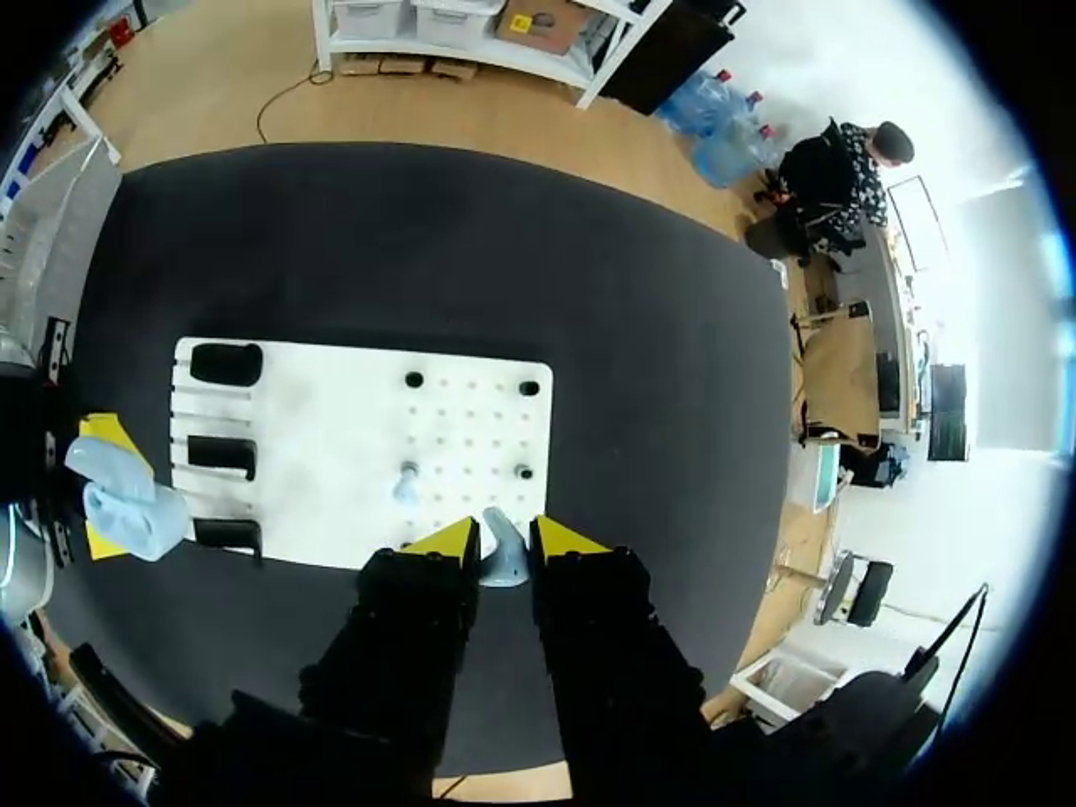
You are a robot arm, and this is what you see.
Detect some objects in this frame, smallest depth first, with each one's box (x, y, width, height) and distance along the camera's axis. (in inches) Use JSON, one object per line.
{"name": "white pegboard", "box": [170, 338, 383, 230], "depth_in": 8.7}
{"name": "blue water bottle", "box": [693, 118, 85, 70], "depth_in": 46.1}
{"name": "black trash can", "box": [745, 208, 60, 53], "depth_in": 49.9}

